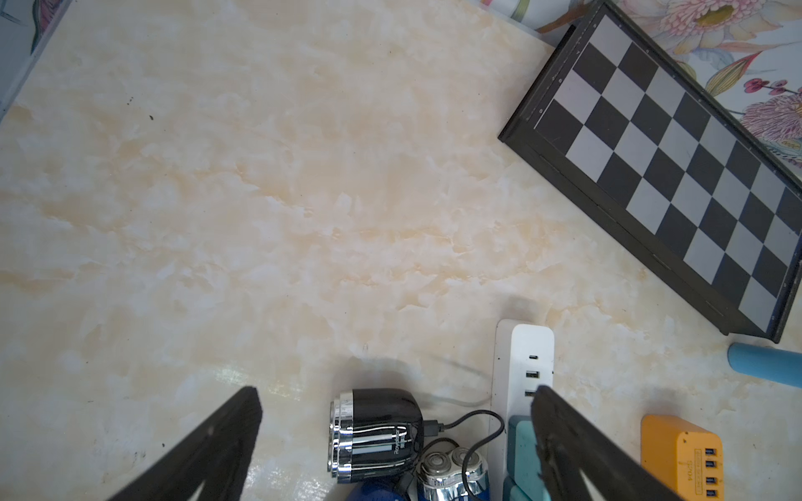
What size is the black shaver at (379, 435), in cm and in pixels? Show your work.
Actual size ~ 6.7 cm
Edge pixels: (330, 435), (423, 435)
Size in the image = 423 - 330 = 93 px
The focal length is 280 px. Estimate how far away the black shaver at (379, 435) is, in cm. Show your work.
Distance = focal length * actual size / size in the image = 280 * 6.7 / 93 = 20.2 cm
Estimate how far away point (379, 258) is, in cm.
24.3
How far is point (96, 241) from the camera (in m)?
0.21
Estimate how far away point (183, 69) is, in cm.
23.1
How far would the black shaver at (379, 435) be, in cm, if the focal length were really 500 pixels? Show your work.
Distance = focal length * actual size / size in the image = 500 * 6.7 / 93 = 36.0 cm
